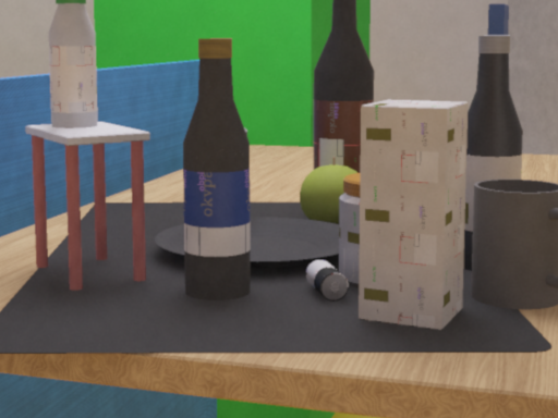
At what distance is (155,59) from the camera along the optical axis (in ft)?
7.535

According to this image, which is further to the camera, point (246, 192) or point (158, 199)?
point (158, 199)

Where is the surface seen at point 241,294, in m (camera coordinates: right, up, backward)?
(-0.034, -0.077, -0.885)

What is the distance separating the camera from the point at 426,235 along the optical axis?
78.5 centimetres

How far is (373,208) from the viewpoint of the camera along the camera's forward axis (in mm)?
800

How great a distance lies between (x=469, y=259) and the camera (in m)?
0.985

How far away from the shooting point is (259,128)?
7.402 feet

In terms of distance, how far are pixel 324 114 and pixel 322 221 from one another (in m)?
0.154

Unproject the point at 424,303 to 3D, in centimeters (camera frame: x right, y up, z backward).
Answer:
(11.6, -7.5, -79.6)

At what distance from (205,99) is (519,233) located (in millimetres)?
293

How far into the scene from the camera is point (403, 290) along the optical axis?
0.801 meters

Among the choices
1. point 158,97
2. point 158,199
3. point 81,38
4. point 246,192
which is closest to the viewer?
point 246,192

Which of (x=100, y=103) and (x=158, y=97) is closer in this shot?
(x=100, y=103)

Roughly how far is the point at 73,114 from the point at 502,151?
0.418 m

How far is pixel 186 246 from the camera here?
883mm

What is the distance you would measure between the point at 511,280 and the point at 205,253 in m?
0.265

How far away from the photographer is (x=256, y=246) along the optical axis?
3.517 ft
